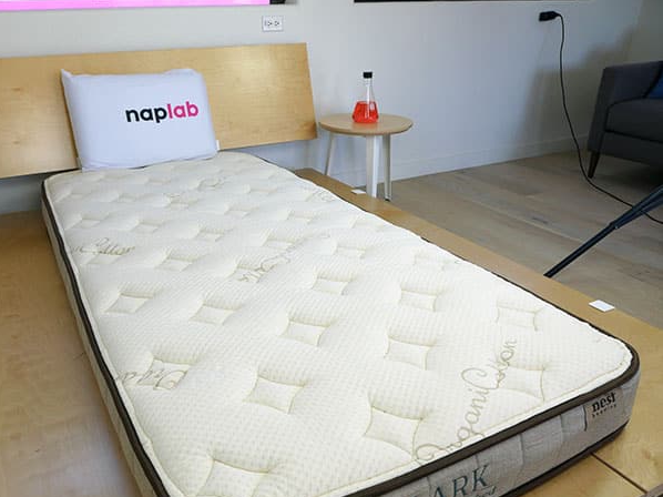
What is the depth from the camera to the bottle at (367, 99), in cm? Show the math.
Edges: (365, 70), (365, 124)
True span across the line of sight ≈ 28.0 cm
Span in pixels = 124 − 70 = 54 px
Focal length ≈ 540 px
Distance = focal length × true span ÷ span in pixels = 540 × 28.0 ÷ 54 = 280.0 cm
